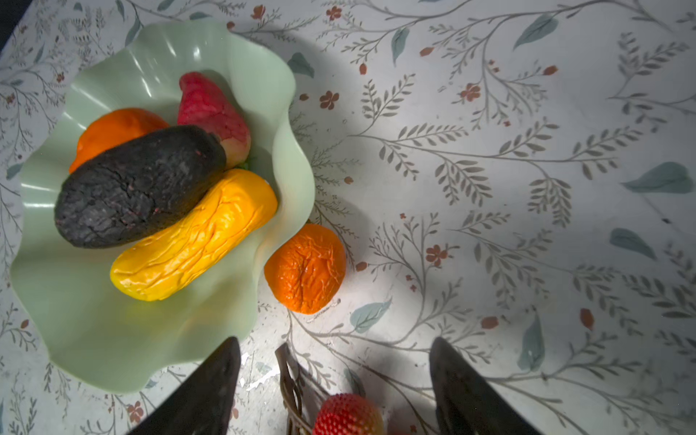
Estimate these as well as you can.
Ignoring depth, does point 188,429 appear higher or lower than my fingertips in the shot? Lower
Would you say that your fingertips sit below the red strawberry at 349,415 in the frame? No
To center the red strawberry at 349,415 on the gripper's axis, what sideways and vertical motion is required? Right by 0.7 centimeters / down by 5.6 centimeters
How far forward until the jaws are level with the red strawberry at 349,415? 0.6 centimeters
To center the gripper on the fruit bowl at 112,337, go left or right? Left
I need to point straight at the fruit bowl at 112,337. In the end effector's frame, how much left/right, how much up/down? Left by 14.6 centimeters / down by 5.5 centimeters
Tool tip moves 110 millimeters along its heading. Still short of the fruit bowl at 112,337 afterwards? No
